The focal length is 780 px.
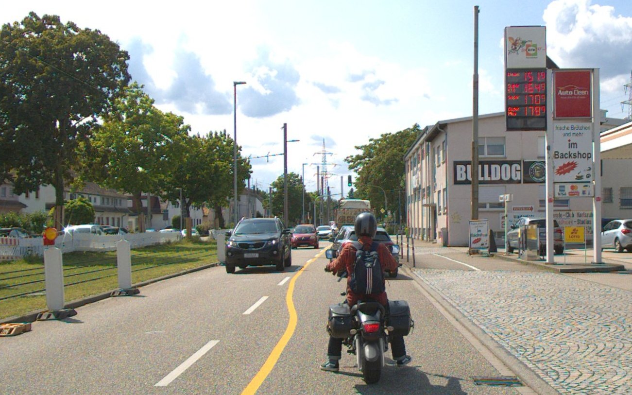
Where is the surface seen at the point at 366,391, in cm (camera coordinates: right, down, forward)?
(47, 172, 722)

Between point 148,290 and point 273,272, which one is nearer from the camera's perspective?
point 148,290

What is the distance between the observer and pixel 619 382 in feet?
23.7

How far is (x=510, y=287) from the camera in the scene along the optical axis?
17.5 m

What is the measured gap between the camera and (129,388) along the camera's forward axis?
7.52 metres

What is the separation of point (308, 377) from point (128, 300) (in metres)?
9.65

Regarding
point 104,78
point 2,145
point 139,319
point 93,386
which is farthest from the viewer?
point 104,78

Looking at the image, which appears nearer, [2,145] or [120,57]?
[2,145]

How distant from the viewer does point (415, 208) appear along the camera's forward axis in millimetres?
75700

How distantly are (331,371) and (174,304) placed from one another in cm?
800

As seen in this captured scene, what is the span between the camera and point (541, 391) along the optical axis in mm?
7216

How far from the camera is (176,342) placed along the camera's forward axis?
34.4 ft

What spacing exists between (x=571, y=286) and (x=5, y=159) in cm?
3001

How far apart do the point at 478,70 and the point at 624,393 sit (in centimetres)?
3074

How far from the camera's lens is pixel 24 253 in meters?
36.4

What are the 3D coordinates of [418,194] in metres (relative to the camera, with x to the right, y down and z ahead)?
(9.37, -0.28, 71.68)

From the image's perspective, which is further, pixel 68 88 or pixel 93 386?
pixel 68 88

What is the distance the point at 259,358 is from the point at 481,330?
3724mm

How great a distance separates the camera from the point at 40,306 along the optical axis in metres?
15.1

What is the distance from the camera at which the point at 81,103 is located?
40.5 m

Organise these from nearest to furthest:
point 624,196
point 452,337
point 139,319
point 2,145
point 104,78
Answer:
point 452,337
point 139,319
point 2,145
point 104,78
point 624,196

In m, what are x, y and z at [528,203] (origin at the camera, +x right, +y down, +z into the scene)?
(13.39, 0.37, 48.59)

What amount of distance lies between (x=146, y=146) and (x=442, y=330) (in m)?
49.9
